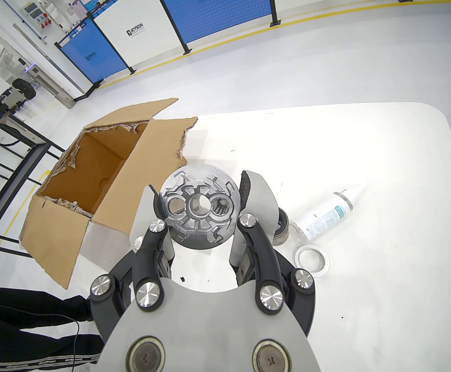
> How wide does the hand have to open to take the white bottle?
0.040 meters
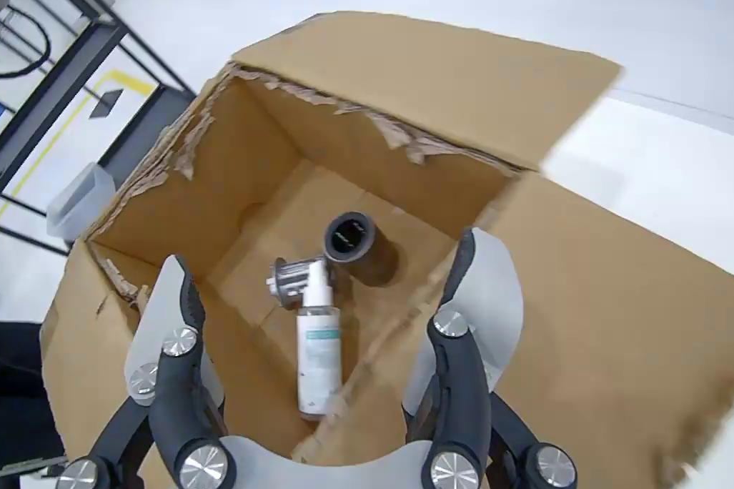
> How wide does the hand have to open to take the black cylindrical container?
0.046 meters
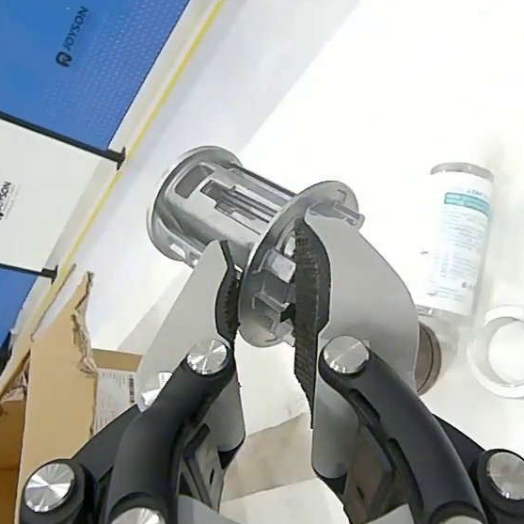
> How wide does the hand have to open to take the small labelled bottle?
0.033 meters
